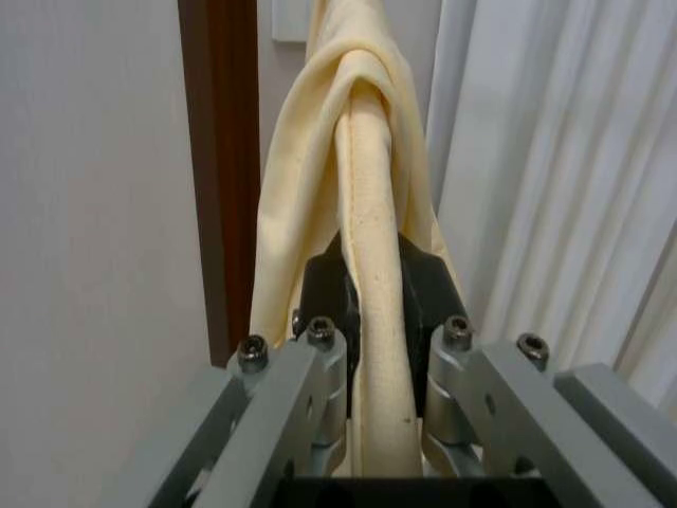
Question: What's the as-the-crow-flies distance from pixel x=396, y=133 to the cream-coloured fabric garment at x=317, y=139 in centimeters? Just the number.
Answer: 3.0

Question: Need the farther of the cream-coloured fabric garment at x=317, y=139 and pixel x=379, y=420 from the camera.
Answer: cream-coloured fabric garment at x=317, y=139

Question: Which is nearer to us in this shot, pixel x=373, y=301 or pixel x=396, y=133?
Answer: pixel x=373, y=301

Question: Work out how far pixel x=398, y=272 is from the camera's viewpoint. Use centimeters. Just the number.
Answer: 10.8

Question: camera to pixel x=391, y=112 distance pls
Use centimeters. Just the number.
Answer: 13.1

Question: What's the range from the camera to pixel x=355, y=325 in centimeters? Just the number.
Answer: 9.7

